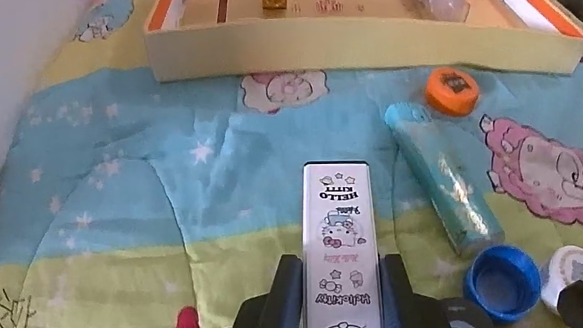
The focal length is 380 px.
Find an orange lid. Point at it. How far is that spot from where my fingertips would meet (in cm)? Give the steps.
Where the fingertips would meet: pixel (341, 266), depth ≈ 13.1 cm
Orange lid: pixel (451, 90), depth ≈ 20.1 cm
Ahead = object depth - fingertip depth = 20.1 - 13.1 = 7.0 cm
Right of the fingertips ≈ 6.0 cm
Down from the fingertips ≈ -7.7 cm
Straight-line distance = √(ahead² + right² + down²) = √(7.0² + 6.0² + (-7.7)²) = 12.0 cm
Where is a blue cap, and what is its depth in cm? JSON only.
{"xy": [504, 282], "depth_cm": 14.0}
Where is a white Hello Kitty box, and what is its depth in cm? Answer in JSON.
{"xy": [342, 262], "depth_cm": 12.0}
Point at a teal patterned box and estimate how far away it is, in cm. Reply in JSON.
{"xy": [441, 178], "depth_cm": 16.1}
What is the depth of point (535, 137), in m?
0.20
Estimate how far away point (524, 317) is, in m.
0.13
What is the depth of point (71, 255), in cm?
12.6
